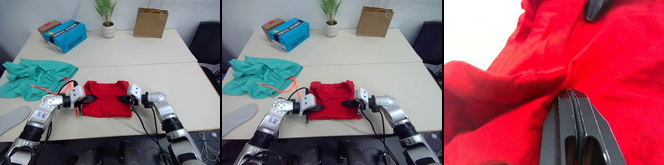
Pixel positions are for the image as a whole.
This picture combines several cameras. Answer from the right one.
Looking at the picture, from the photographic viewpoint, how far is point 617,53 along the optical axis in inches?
4.21

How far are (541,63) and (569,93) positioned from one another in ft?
0.109

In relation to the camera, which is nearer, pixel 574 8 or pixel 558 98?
pixel 558 98

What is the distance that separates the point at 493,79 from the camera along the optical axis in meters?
0.065

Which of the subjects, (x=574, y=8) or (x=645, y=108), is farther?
(x=574, y=8)

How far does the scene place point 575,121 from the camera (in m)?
0.062

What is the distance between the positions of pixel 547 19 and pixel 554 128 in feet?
0.354

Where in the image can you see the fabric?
(572, 77)

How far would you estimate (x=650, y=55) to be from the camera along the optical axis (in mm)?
101

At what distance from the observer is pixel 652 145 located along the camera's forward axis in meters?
0.073

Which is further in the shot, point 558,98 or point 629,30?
point 629,30

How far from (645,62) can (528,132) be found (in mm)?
94

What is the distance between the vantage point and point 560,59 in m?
0.099

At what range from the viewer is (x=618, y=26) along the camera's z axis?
0.117 meters

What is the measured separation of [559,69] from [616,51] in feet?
0.175

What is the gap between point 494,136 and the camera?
6.6 cm

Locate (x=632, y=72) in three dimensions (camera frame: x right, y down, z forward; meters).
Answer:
(0.057, -0.007, 0.098)

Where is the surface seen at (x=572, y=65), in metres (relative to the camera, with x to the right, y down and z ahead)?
(0.014, -0.012, 0.103)
